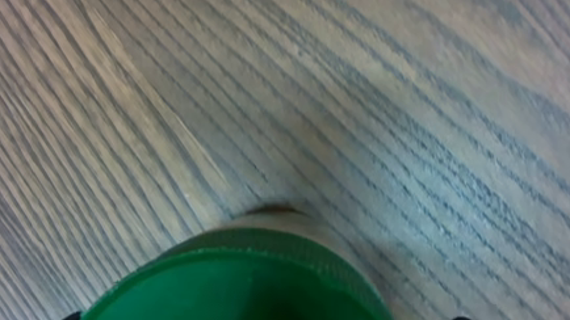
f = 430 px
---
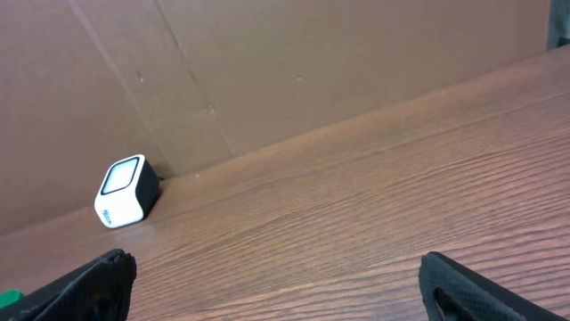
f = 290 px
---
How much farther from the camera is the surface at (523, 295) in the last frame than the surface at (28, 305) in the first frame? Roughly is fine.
0.06 m
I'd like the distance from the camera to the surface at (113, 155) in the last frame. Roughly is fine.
0.65 m
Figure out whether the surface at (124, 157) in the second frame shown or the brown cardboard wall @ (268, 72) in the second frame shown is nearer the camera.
the brown cardboard wall @ (268, 72) in the second frame shown
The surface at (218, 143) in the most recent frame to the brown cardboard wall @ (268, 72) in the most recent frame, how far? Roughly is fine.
0.19 m
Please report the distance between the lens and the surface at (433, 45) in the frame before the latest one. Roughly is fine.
0.15 m
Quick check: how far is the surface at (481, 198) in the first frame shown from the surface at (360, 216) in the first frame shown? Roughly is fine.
0.04 m
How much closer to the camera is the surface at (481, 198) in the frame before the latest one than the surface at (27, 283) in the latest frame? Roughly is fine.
0.35 m
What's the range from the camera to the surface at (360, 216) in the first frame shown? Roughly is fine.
0.15 m
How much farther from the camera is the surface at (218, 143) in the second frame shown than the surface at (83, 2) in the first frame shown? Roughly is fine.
0.47 m
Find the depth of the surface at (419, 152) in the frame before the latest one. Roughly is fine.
0.15 m
